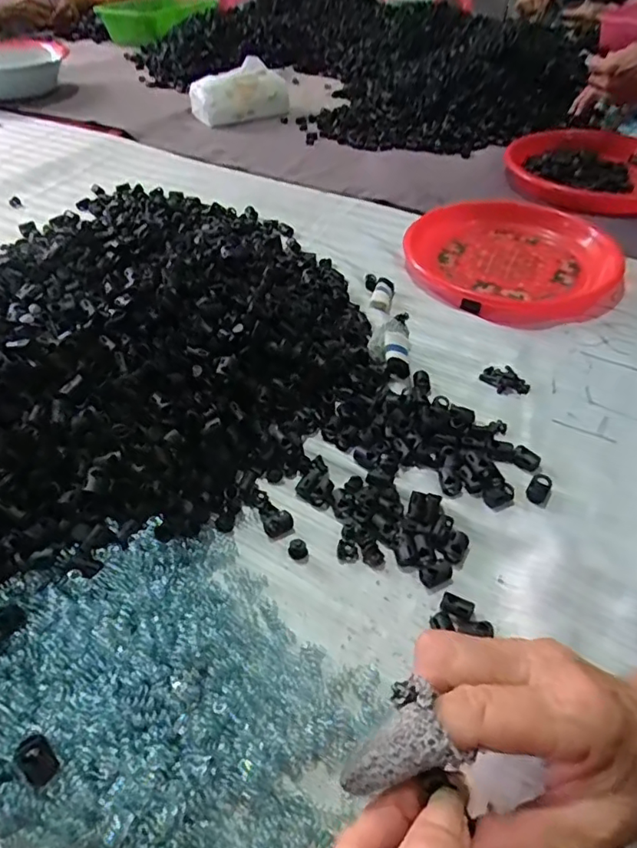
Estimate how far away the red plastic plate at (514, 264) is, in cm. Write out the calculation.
Edges: (402, 240), (625, 288)
Real span: about 24.3 cm
Span in pixels = sqrt((625 - 402)^2 + (288 - 240)^2) = 228 px
Focal length: about 540 px
Distance = focal length * real span / span in pixels = 540 * 24.3 / 228 = 57.6 cm
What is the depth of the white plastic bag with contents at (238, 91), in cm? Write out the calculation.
Edges: (189, 99), (286, 82)
Real span: about 17.3 cm
Span in pixels = sqrt((286 - 189)^2 + (99 - 82)^2) = 98 px
Distance = focal length * real span / span in pixels = 540 * 17.3 / 98 = 95.3 cm
